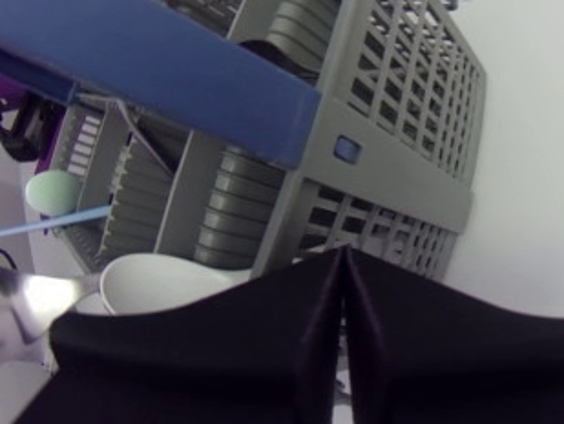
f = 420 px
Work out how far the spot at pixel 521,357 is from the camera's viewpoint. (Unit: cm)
3.9cm
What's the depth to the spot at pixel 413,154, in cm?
12.0cm
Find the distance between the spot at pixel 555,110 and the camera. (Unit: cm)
15.2cm
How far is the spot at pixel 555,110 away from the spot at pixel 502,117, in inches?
1.0in
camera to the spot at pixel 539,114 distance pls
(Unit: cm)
15.8cm
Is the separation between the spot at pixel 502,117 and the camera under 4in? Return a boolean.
false
